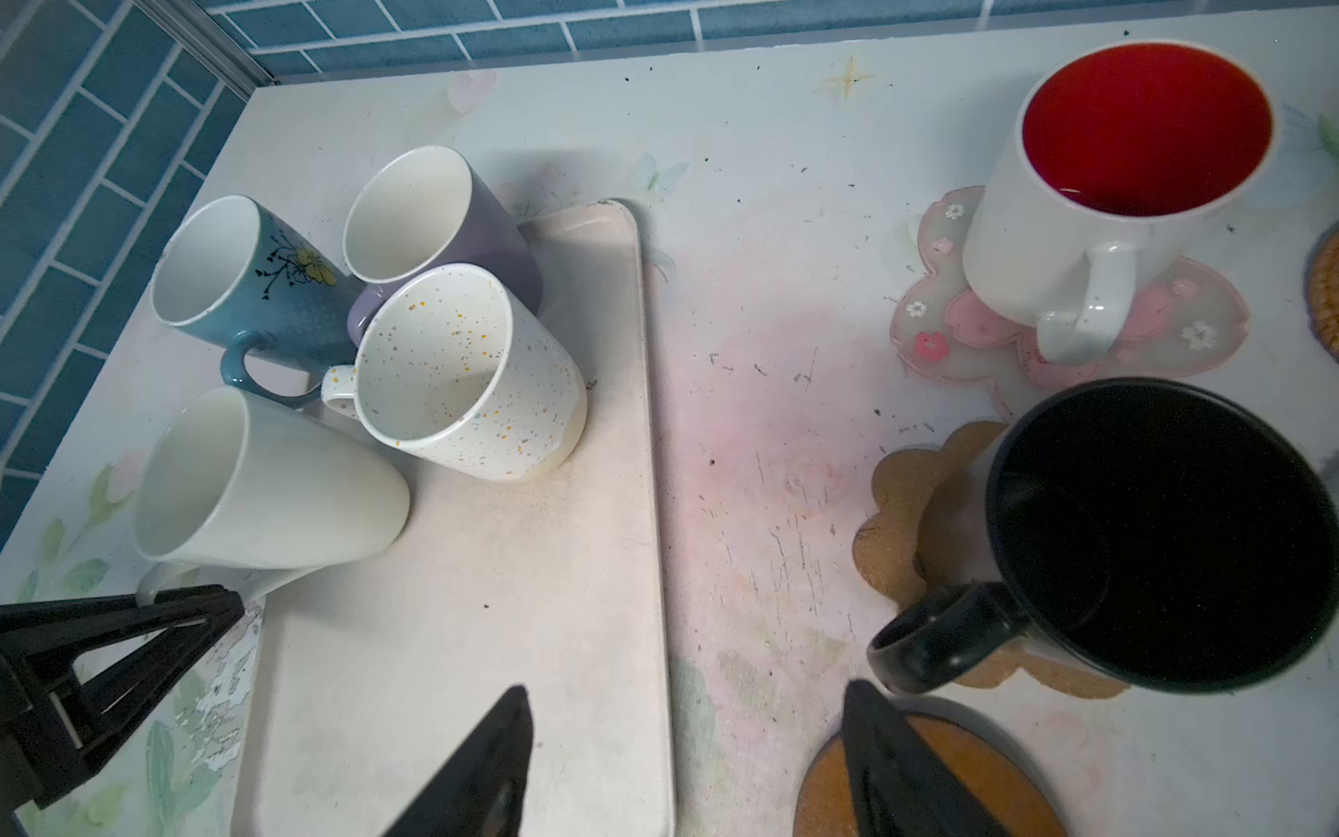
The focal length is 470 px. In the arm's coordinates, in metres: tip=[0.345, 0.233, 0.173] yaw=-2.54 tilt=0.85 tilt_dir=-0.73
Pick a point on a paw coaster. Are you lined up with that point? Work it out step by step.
Paw coaster: pixel (897, 507)
Going straight down, the gripper lands at: (758, 655)
Offset right in the picture ≈ 0.075 m
Offset up in the picture ≈ 0.069 m
Picture right, in the arm's axes = (cos(yaw), sin(yaw)) = (cos(-2.54), sin(-2.54)) = (-0.824, -0.566)
Picture up, in the arm's axes = (-sin(yaw), cos(yaw)) = (0.566, -0.824)
Move = offset right * picture right + offset up * picture up = 0.075 * (-0.824, -0.566) + 0.069 * (0.566, -0.824) = (-0.023, -0.099) m
New position = tip + move = (0.345, 0.233) + (-0.023, -0.099) = (0.322, 0.134) m
Distance to move = sqrt((-0.023)^2 + (-0.099)^2) = 0.102 m
Lined up (within 0.02 m)? 0.102 >= 0.02, so no
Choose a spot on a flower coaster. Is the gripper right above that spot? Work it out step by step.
Flower coaster: pixel (1187, 340)
Going straight down, the gripper lands at: (758, 655)
Offset right in the picture ≈ 0.217 m
Offset up in the picture ≈ 0.140 m
Picture right, in the arm's axes = (cos(yaw), sin(yaw)) = (cos(-2.54), sin(-2.54)) = (-0.824, -0.566)
Picture up, in the arm's axes = (-sin(yaw), cos(yaw)) = (0.566, -0.824)
Move = offset right * picture right + offset up * picture up = 0.217 * (-0.824, -0.566) + 0.140 * (0.566, -0.824) = (-0.100, -0.238) m
New position = tip + move = (0.345, 0.233) + (-0.100, -0.238) = (0.245, -0.005) m
Distance to move = sqrt((-0.100)^2 + (-0.238)^2) = 0.258 m
Lined up (within 0.02 m)? 0.258 >= 0.02, so no
